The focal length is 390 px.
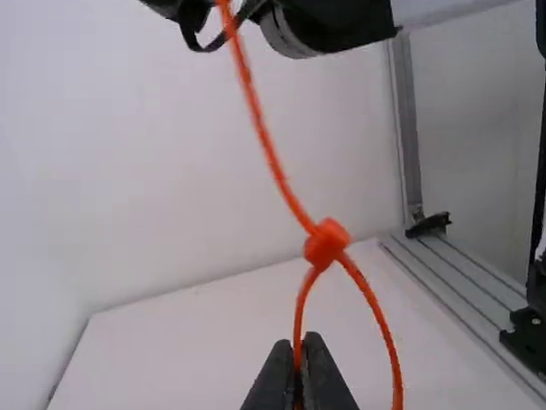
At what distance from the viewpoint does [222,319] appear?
77.5 centimetres

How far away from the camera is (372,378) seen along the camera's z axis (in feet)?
1.786

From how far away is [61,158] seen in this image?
0.809 metres

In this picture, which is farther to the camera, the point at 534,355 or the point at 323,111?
the point at 323,111

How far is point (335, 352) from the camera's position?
61.3cm

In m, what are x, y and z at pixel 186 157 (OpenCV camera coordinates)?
(-0.182, -0.100, 0.847)

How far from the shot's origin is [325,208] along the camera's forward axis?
36.45 inches

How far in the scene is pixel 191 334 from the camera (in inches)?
29.50

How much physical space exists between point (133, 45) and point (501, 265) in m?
1.066

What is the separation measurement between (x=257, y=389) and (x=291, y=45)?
0.232m

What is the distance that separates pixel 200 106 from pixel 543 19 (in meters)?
0.623

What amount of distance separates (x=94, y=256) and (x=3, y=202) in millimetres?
215

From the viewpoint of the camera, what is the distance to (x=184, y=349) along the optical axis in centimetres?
70.9

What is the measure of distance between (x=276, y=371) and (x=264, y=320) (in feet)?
2.273

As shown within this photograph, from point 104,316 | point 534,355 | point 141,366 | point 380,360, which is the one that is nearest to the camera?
point 534,355

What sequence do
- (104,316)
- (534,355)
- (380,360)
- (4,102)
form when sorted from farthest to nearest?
(104,316) > (4,102) > (380,360) > (534,355)

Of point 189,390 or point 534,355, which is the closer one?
point 534,355

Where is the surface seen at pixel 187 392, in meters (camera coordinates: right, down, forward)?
(-0.131, 0.290, 0.604)

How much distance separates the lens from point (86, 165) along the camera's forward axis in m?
0.821

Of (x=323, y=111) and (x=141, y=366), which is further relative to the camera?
(x=323, y=111)

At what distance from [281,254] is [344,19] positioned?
2.521 feet

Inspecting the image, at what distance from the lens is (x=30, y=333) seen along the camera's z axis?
690 millimetres

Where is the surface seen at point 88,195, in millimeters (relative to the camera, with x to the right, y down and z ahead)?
(-385, -18, 841)
